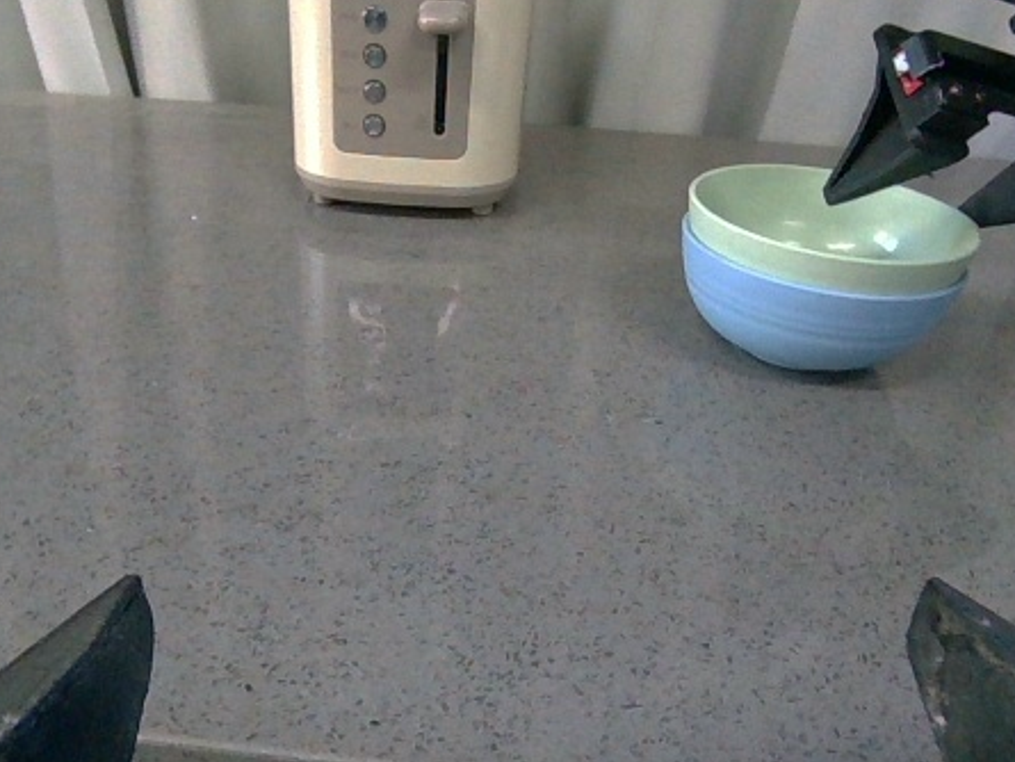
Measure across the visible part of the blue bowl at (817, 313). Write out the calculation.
True span ≈ 11.0 cm
Edges: (688, 282), (926, 334)
Apparent span = √((926 − 688)² + (334 − 282)²) = 244 px
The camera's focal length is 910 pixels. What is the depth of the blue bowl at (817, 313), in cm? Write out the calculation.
Distance from the camera = focal length × true span ÷ apparent span = 910 × 11.0 ÷ 244 = 41.0 cm
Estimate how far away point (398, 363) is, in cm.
44.4
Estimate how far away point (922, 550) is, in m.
0.34
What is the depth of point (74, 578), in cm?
31.0
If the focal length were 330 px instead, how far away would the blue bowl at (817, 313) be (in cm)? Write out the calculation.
Distance from the camera = focal length × true span ÷ apparent span = 330 × 11.0 ÷ 244 = 14.9 cm
